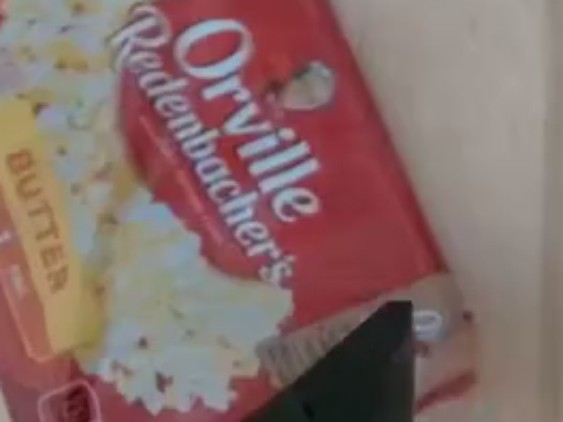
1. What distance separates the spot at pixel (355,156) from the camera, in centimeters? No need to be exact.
I'd estimate 16 centimeters.
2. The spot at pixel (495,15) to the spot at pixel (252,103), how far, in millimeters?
Roughly 64 millimeters.
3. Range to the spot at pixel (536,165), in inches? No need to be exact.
The camera is 6 inches from the spot at pixel (536,165).
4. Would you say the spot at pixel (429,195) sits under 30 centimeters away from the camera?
Yes
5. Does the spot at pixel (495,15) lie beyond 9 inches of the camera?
No
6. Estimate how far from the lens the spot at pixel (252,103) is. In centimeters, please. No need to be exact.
Depth: 17 centimeters.
